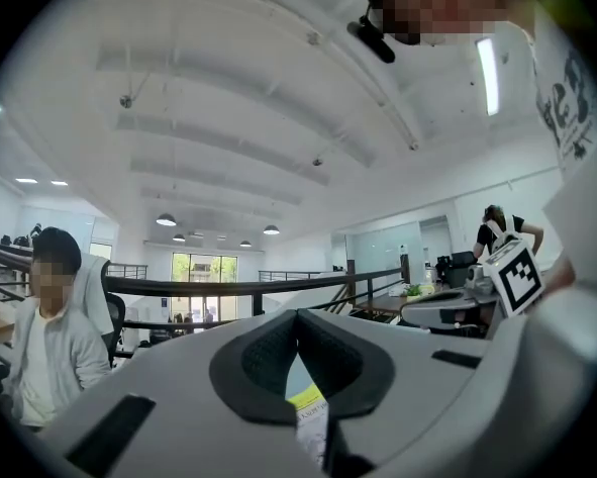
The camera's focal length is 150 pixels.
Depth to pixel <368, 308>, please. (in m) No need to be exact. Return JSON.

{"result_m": 1.30}

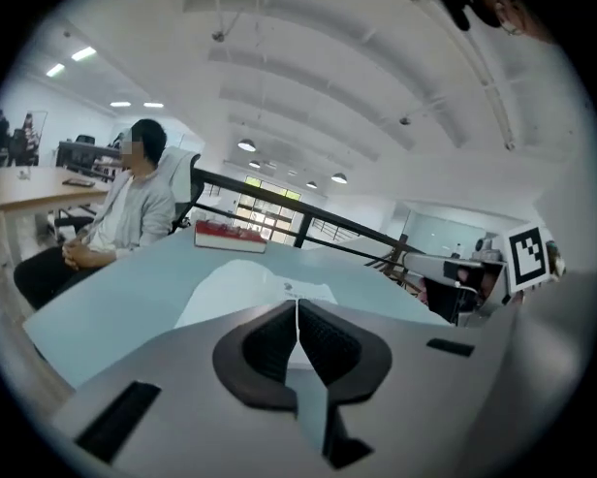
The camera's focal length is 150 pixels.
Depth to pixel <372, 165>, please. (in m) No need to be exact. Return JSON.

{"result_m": 4.85}

